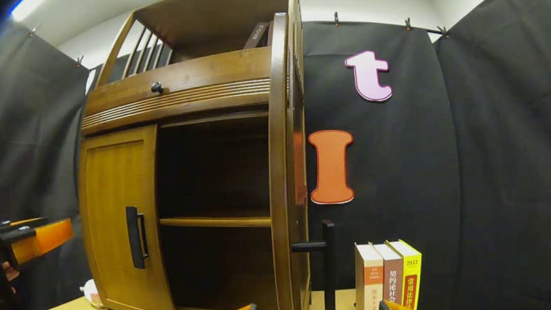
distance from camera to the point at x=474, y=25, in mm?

The depth of the point at x=474, y=25 is 754 millimetres.

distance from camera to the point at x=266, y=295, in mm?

The depth of the point at x=266, y=295 is 630 millimetres.

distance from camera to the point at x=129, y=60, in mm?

The depth of the point at x=129, y=60 is 781 millimetres.

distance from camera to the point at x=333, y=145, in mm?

The depth of the point at x=333, y=145 is 979 millimetres.

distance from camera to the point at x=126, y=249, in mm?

The depth of the point at x=126, y=249 is 506 millimetres.

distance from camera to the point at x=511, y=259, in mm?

The depth of the point at x=511, y=259 is 538 millimetres.

